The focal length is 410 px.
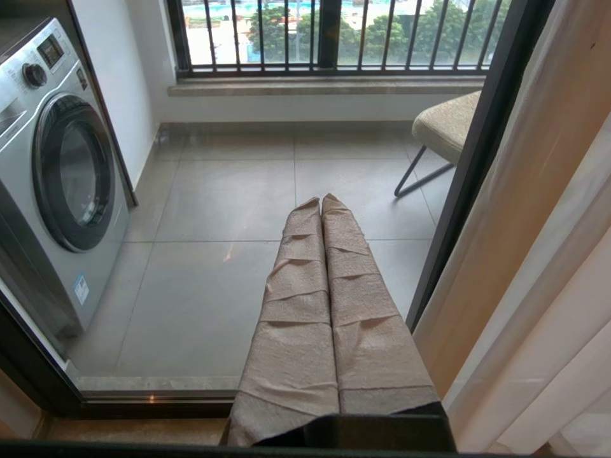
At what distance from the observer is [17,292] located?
0.868m

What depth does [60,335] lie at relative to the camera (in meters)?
1.091

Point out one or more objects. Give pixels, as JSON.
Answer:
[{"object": "washing machine", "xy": [36, 165]}]

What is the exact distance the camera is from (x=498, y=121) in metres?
0.574

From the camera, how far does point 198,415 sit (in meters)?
1.116
